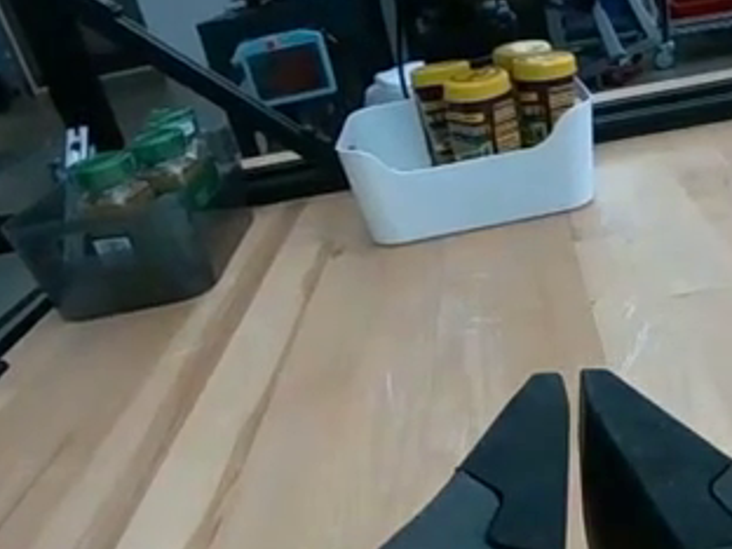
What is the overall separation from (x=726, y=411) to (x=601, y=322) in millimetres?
105

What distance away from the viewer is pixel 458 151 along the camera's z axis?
571 mm

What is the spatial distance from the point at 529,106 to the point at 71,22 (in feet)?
1.39

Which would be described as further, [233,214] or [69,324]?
[233,214]

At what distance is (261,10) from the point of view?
2.61 m

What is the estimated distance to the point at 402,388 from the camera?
16.35 inches

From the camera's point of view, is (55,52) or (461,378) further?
(55,52)

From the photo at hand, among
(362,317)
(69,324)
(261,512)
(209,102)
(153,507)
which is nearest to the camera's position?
(261,512)

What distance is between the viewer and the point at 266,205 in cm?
77.2

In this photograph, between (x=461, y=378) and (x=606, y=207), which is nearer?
(x=461, y=378)

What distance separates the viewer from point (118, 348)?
1.819ft

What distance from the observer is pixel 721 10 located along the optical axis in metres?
3.42

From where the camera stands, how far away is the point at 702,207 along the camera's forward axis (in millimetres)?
516

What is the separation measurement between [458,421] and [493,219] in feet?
0.78

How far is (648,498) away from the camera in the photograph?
66mm

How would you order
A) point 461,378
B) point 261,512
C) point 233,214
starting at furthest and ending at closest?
1. point 233,214
2. point 461,378
3. point 261,512

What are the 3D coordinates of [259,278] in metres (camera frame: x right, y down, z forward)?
(-0.078, 0.003, 0.606)

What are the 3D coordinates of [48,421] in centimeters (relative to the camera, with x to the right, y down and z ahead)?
(-18.5, 8.7, 48.7)

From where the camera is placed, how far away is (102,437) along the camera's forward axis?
0.45 meters

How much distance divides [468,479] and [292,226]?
63.0cm

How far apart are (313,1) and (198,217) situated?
6.785ft

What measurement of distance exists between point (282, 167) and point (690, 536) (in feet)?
2.47

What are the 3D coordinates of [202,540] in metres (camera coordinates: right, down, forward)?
(-0.069, 0.117, 0.349)
